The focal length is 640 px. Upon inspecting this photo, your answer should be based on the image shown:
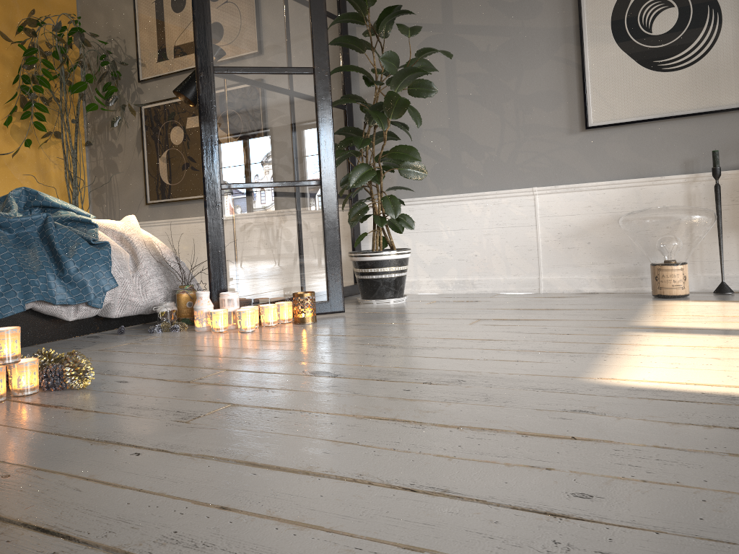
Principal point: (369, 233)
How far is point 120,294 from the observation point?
2.98m

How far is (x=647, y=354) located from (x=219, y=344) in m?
1.53

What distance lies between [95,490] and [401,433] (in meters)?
0.56

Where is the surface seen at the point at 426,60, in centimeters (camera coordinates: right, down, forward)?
(33, -99, 366)

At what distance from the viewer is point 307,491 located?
3.30ft

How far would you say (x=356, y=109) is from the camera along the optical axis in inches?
165

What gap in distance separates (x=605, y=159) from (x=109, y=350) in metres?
2.63

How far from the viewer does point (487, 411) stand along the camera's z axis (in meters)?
1.37

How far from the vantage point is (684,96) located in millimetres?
3232

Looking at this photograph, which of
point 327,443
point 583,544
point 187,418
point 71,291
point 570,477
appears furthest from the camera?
point 71,291

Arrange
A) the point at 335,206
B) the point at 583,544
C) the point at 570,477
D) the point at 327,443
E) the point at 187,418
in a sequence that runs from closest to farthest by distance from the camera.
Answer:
1. the point at 583,544
2. the point at 570,477
3. the point at 327,443
4. the point at 187,418
5. the point at 335,206

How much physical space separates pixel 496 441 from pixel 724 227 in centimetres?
255

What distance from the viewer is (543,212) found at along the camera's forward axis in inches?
142

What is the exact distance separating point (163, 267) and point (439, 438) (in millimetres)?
2328

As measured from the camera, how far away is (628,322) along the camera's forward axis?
2.42m

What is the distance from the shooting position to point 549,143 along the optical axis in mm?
3592

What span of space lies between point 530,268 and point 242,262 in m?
1.65

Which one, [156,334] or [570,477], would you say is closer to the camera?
[570,477]

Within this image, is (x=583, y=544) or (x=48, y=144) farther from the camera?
(x=48, y=144)

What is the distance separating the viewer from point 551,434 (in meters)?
1.20

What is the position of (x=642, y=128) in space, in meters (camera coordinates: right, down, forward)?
(1.43, -0.55, 3.35)

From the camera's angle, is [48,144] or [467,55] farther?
[48,144]

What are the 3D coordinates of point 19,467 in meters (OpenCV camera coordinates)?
(-0.66, 0.44, 1.20)
